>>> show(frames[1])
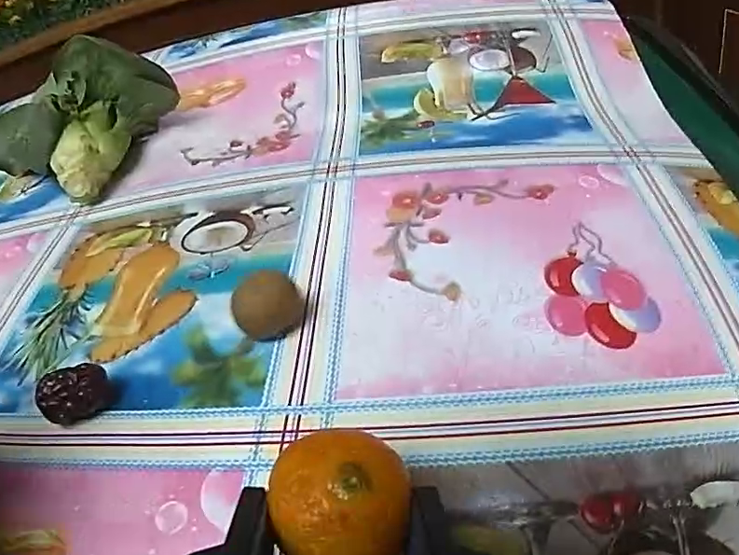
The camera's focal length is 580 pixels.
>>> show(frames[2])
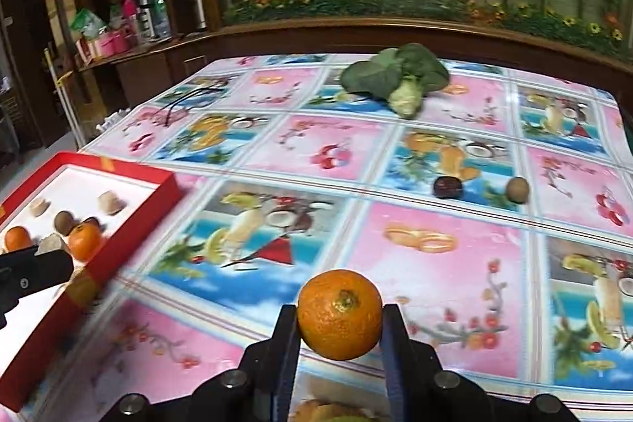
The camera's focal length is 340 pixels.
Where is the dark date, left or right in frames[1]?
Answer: Left.
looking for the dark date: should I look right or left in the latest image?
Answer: Right.
